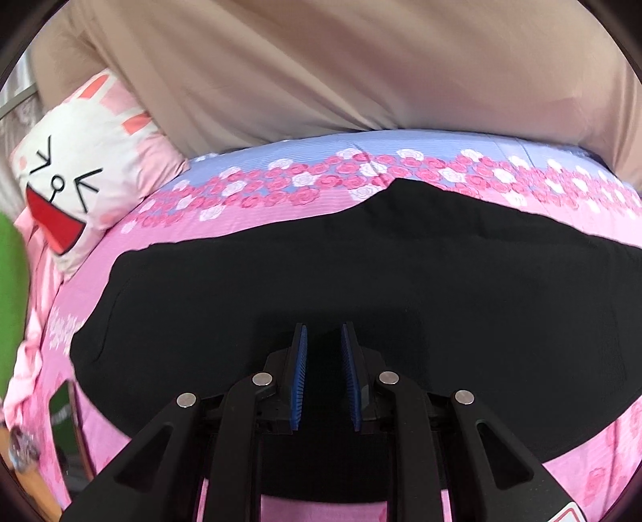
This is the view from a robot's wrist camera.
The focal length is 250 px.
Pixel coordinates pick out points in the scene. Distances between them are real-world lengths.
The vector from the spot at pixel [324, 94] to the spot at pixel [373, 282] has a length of three hundred eighteen millimetres.
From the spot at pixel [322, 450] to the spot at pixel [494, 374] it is ninety-eight millimetres.
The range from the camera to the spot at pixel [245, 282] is one hundred sixty-five millimetres.
